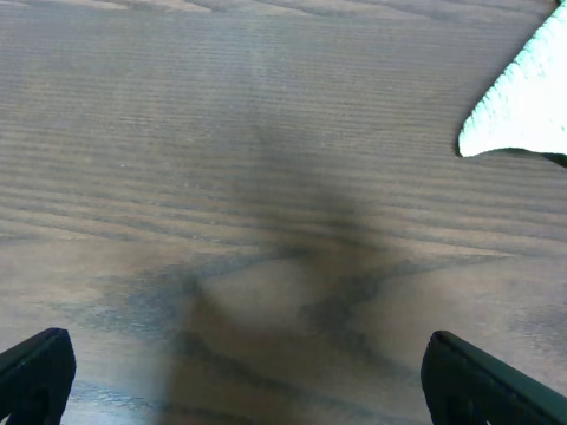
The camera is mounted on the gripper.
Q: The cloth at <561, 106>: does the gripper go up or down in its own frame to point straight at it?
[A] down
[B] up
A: [B]
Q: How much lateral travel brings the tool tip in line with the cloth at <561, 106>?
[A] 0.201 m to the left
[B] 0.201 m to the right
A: [B]
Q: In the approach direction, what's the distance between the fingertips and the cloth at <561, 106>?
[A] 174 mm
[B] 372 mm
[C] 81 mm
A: [A]
